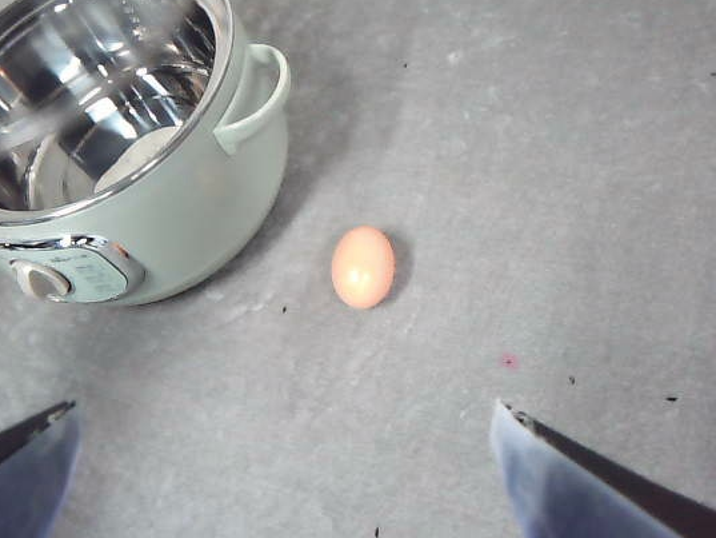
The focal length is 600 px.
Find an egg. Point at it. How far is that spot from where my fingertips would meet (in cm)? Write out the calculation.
Where the fingertips would meet: pixel (299, 417), depth ≈ 13.4 cm
Egg: pixel (364, 259), depth ≈ 39.2 cm
Ahead = object depth − fingertip depth = 39.2 − 13.4 = 25.8 cm
Right of the fingertips ≈ 4.2 cm
Down from the fingertips ≈ -5.3 cm
Straight-line distance = √(ahead² + right² + down²) = √(25.8² + 4.2² + (-5.3)²) = 26.7 cm
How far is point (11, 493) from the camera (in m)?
0.10
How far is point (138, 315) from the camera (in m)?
0.47
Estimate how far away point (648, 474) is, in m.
0.33
